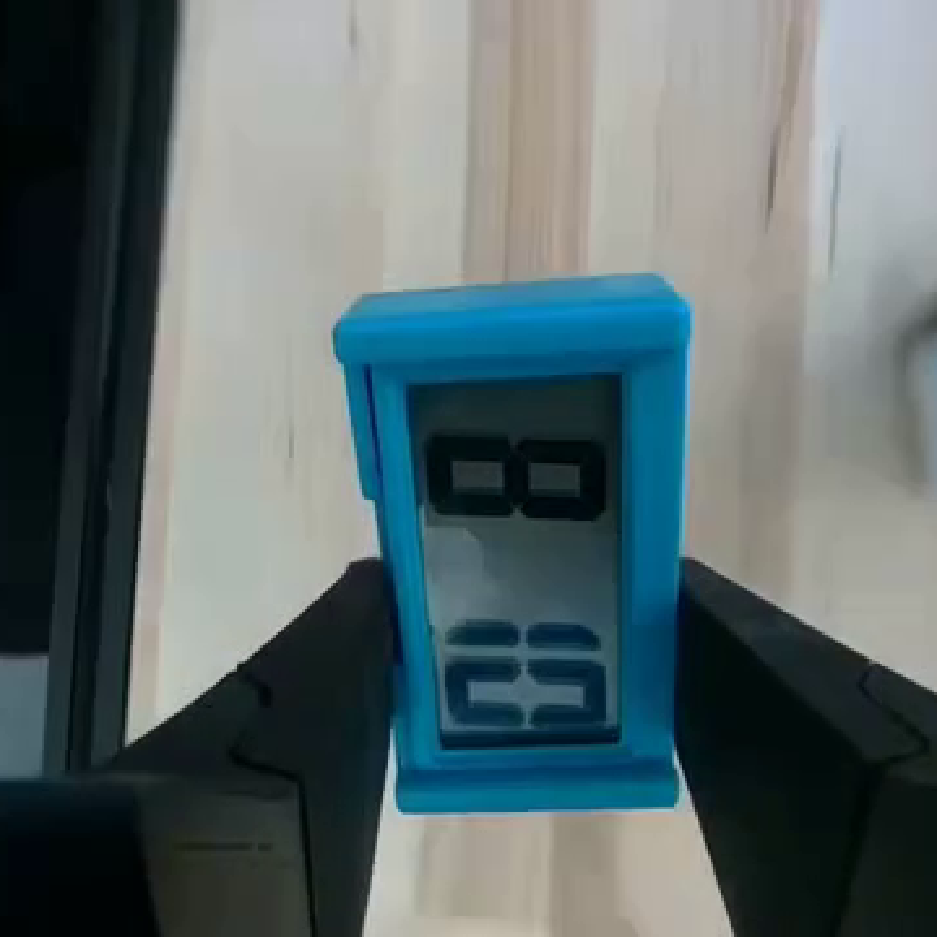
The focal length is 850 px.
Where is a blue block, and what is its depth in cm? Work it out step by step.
Position in the image: (508, 586)
Edge pixels: (380, 548), (679, 542)
Size in the image = sqrt((679 - 380)^2 + (548 - 542)^2) = 299 px
Physical size ≈ 3.2 cm
Depth = focal length * physical size / size in the image = 850 * 3.2 / 299 = 9.1 cm
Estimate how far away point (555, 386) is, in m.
0.087
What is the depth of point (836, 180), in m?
0.168
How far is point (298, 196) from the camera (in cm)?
19.0
